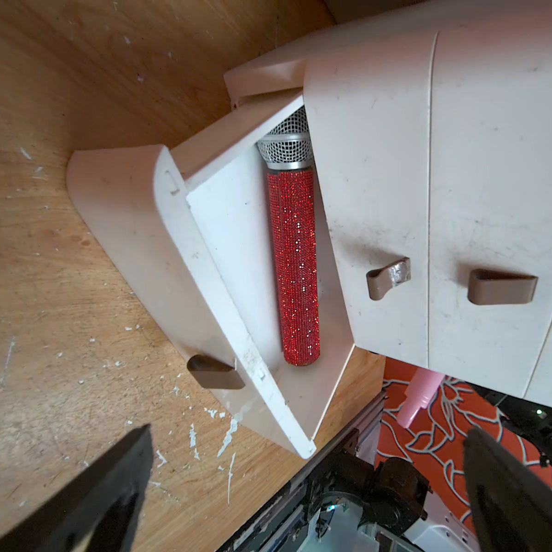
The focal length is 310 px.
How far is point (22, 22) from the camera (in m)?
0.14
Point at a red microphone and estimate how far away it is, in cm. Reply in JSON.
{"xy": [284, 146], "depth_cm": 23.0}
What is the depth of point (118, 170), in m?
0.13
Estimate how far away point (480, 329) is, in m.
0.23
